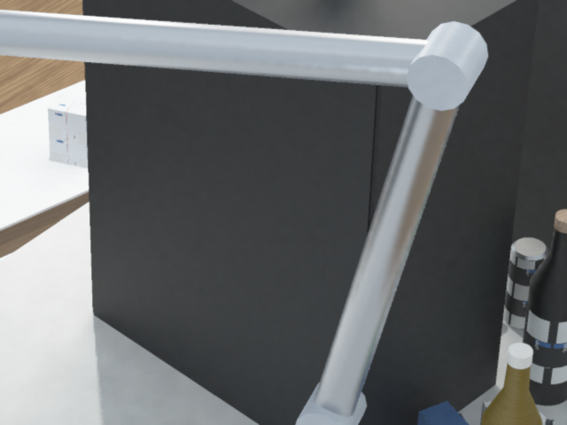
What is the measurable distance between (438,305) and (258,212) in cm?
27.0

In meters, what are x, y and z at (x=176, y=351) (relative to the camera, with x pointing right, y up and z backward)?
(-0.150, -0.195, -3.012)

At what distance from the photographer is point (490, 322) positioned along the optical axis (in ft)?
9.62

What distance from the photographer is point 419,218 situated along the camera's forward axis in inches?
97.82

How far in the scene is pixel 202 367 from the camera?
9.789ft

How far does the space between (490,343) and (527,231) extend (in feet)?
2.21

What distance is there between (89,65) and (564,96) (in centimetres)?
89.5

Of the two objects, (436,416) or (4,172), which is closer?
(436,416)

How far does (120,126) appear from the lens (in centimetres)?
287.6

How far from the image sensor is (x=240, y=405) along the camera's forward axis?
2956 millimetres

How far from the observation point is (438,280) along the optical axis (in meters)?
2.77

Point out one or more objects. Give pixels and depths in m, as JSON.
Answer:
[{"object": "can", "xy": [520, 278], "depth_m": 3.070}]

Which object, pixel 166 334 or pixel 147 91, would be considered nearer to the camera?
pixel 147 91

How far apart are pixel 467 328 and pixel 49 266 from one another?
0.69m

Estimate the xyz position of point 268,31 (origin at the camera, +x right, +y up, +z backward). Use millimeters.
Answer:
(-17, 205, -2425)

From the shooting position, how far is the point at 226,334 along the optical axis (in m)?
2.91

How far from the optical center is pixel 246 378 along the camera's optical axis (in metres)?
2.92

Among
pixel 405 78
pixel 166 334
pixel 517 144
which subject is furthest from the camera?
pixel 166 334
